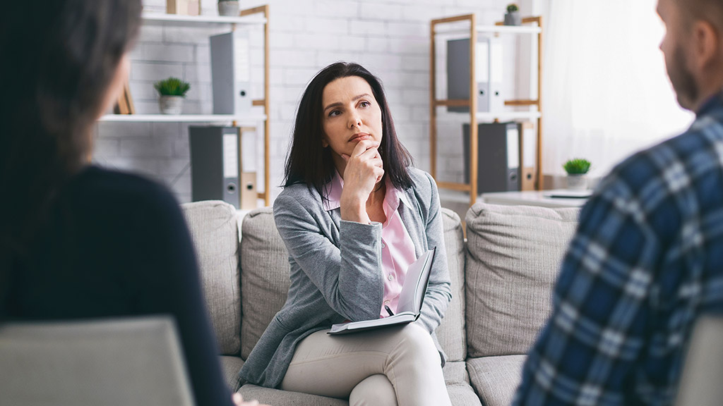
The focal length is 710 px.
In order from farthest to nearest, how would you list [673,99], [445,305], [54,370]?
[673,99]
[445,305]
[54,370]

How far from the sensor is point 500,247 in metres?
2.22

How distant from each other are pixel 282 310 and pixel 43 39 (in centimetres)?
127

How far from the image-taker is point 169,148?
334 cm

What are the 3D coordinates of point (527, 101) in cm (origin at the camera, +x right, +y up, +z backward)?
(87, 53, -372)

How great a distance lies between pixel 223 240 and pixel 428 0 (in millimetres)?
2180

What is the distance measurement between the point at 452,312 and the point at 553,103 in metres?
1.99

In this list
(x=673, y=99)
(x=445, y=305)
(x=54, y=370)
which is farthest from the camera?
(x=673, y=99)

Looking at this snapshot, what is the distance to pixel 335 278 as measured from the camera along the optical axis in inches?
67.3

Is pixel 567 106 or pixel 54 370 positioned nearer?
pixel 54 370

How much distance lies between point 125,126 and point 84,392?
2781 millimetres

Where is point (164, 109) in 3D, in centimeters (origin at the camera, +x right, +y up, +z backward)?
(-86, 41, -308)

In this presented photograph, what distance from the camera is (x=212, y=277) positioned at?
6.88 ft

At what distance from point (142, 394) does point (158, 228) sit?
0.16 metres

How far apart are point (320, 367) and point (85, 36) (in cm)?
119

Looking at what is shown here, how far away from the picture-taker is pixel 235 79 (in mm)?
3086

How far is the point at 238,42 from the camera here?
306cm

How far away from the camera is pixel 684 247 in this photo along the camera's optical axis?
67cm

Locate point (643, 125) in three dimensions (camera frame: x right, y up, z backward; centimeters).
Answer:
(132, 36, -330)

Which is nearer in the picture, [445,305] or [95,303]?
[95,303]

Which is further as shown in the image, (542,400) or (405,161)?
(405,161)

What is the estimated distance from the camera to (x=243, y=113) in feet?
10.3

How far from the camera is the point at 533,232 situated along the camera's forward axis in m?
2.23
